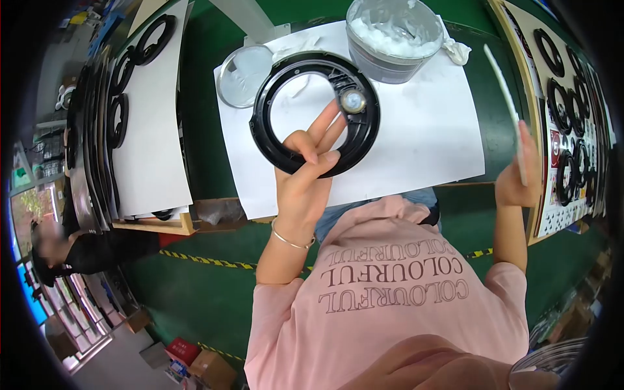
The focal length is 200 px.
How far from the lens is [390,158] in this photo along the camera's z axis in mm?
308

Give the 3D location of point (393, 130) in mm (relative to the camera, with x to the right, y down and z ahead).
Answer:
(125, -104, 296)

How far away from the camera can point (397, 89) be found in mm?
275

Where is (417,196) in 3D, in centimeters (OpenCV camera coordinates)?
(24.0, 0.5, 43.4)

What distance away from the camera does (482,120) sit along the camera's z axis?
0.255m

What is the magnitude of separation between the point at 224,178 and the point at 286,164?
0.232 metres

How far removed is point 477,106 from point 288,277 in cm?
46.3

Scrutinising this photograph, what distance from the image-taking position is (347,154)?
0.665 ft

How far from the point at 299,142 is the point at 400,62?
0.161m

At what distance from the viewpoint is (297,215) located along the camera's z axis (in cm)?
23.1

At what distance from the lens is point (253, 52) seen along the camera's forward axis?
0.971ft

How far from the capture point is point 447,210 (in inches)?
37.44

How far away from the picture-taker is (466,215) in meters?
0.994

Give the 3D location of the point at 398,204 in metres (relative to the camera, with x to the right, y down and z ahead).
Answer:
(0.168, 0.021, 0.384)

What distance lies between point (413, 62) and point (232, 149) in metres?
0.336

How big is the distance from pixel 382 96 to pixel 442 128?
0.116 metres

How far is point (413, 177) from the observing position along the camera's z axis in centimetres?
30.7
